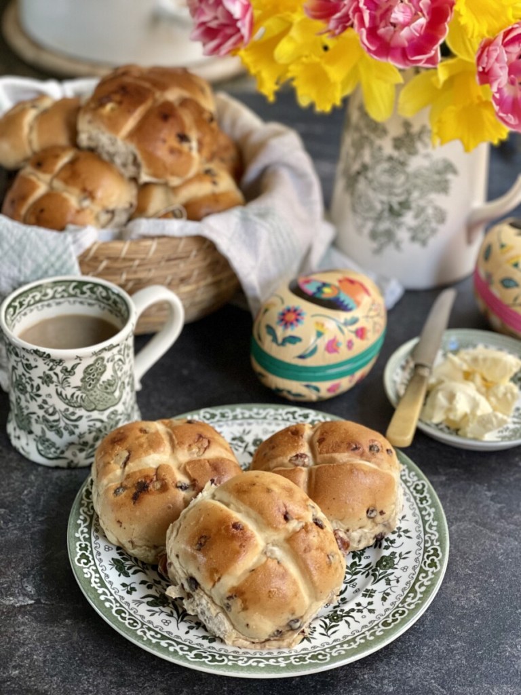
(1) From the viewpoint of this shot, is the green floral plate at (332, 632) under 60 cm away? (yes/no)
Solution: no
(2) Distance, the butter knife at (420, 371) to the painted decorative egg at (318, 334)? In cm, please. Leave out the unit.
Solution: 8.2
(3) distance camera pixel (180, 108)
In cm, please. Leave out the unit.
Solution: 97.7
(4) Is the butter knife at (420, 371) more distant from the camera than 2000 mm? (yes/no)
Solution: no
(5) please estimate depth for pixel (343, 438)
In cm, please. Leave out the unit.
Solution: 79.8
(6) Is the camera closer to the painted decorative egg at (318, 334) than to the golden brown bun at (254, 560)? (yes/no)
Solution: no
